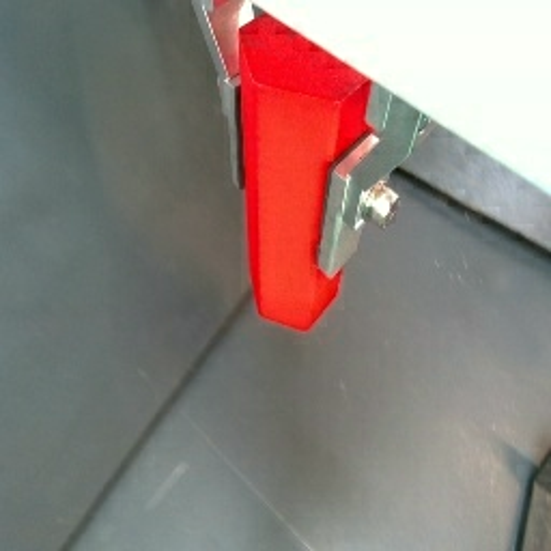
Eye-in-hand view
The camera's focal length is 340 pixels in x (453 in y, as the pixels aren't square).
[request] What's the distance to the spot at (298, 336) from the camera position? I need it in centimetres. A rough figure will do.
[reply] I'd say 25 cm.
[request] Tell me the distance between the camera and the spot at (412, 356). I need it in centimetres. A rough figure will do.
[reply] Looks like 25 cm.
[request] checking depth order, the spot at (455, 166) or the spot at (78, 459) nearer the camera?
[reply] The spot at (78, 459), by the look of it.
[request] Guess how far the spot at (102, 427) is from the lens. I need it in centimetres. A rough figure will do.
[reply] That's 20 cm.
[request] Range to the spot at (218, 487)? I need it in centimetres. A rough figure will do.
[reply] Around 21 cm.
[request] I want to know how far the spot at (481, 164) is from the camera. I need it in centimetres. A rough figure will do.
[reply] Around 29 cm.
